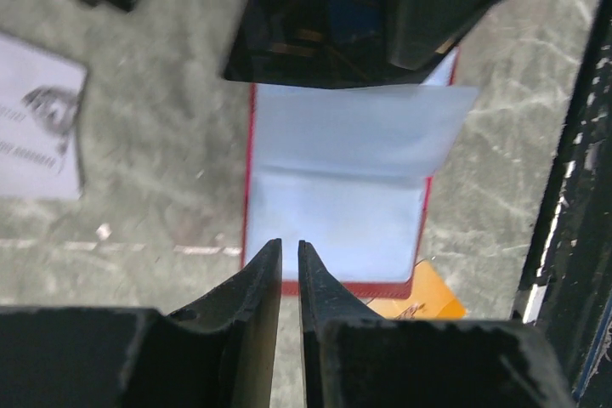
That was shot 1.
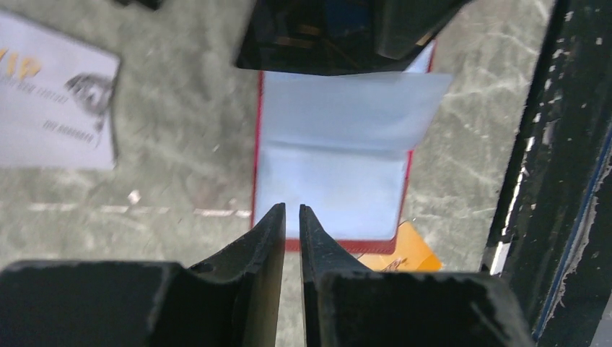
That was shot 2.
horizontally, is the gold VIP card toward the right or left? Left
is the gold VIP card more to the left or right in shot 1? Left
